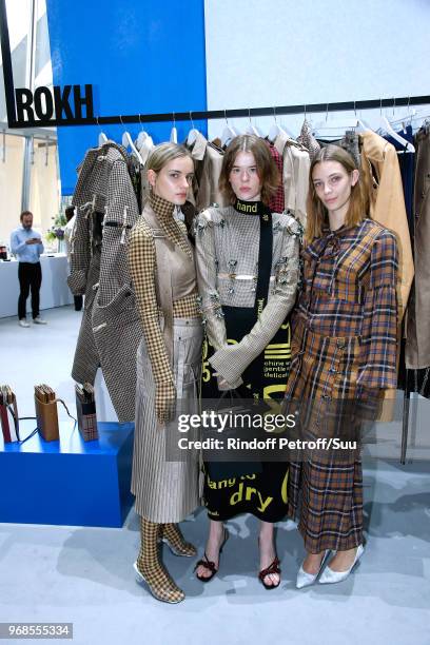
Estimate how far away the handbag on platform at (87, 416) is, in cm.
277.7
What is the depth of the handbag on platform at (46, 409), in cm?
278.1
